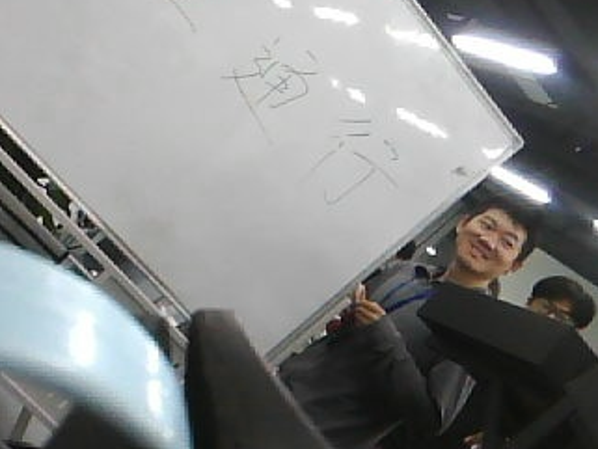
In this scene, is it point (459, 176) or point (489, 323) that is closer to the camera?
point (489, 323)

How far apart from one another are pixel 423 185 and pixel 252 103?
0.467 metres

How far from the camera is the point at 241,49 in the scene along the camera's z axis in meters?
2.042

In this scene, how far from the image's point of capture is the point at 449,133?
222.6cm

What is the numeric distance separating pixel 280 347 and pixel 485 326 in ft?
1.918

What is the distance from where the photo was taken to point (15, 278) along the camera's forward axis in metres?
0.078

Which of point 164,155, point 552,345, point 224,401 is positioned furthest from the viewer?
point 164,155

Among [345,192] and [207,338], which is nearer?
[207,338]

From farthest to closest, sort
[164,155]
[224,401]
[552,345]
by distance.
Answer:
[164,155], [552,345], [224,401]

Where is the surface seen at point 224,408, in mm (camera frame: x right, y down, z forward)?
(-7, 18, 92)

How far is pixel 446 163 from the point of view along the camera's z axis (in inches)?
88.35

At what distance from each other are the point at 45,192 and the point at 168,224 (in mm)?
291

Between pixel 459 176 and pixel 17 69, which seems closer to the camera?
pixel 17 69

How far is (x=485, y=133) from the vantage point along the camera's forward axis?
2.245m

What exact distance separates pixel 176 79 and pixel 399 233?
0.665 m

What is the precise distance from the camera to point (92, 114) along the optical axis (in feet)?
6.508

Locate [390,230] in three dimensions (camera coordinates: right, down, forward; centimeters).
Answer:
(21.5, 1.2, 226.6)

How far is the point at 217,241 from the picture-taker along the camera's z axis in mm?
2155

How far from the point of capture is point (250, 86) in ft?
6.796

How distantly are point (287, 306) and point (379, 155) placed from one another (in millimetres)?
423

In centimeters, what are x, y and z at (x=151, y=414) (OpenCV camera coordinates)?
(-1.4, 1.9, 9.1)

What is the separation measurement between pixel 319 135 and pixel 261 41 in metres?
0.260

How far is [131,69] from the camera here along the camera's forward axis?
1980mm
